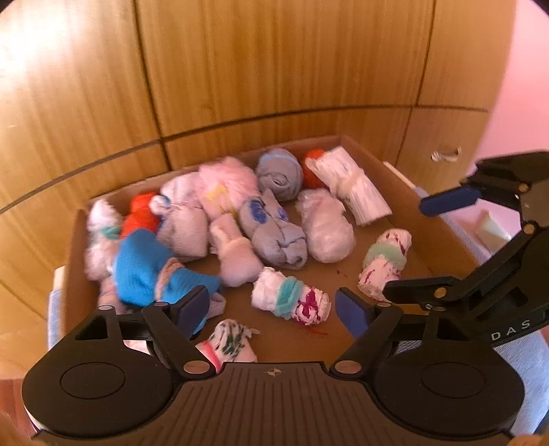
Input: How much farther from the camera is the spot at pixel (413, 156) than the spot at pixel (315, 168)?
Output: about 14.5 centimeters
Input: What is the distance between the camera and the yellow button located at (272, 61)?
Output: no yellow button in this image
Input: What distance is the spot at pixel (394, 298) from the camera at?
Output: about 14.5 centimeters
Input: Locate the cardboard box and estimate the distance from the camera (cm).
Output: (394, 191), 23.2 centimeters
